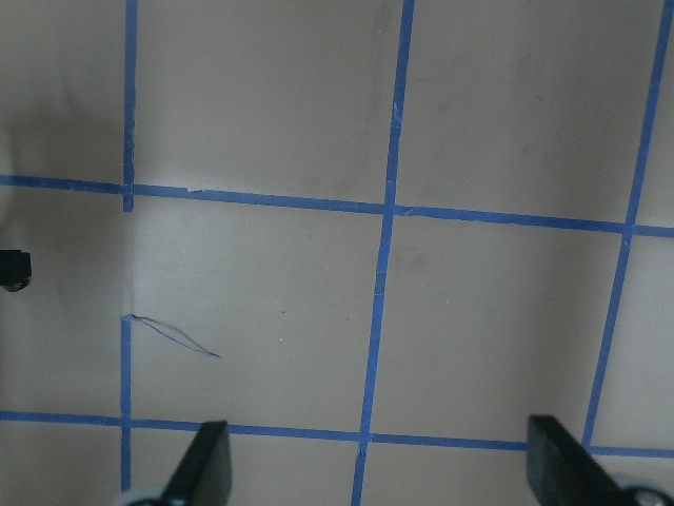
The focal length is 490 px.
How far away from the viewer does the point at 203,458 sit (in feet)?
0.403

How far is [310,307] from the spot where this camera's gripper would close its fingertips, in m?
0.327

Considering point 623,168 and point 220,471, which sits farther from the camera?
point 623,168

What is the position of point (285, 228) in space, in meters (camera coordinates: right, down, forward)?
(-0.051, -0.024, 0.469)

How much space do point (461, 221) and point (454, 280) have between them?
0.059m

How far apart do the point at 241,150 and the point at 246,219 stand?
0.065 m

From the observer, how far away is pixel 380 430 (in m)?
0.513

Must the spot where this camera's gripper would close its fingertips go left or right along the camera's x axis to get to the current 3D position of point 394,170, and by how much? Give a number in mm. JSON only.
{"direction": "right", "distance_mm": 40}

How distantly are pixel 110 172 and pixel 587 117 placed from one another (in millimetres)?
448

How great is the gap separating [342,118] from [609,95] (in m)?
0.250

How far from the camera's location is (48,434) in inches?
19.73

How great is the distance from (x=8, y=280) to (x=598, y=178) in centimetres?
52.0

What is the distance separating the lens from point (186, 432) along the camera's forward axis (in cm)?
50.6

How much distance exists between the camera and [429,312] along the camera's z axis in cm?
49.0

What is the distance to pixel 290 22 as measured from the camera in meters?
0.434

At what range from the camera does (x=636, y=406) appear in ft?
1.698

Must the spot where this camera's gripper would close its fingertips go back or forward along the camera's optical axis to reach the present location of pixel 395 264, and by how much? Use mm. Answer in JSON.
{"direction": "forward", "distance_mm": 319}

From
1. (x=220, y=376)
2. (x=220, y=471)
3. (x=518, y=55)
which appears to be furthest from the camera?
(x=220, y=376)

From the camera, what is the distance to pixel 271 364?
0.495 metres

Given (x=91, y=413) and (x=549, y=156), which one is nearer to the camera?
(x=549, y=156)

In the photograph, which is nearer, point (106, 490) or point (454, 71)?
point (454, 71)

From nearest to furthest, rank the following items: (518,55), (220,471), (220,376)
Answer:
1. (220,471)
2. (518,55)
3. (220,376)

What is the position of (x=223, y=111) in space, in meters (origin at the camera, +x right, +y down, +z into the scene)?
(-0.105, -0.129, 0.447)

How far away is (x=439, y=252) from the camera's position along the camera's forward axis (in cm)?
47.9

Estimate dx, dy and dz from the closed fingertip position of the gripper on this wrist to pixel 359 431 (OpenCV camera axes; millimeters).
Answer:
(10, 129, 352)

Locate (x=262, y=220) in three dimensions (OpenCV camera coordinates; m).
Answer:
(-0.073, -0.031, 0.467)

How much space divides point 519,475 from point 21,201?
0.575 metres
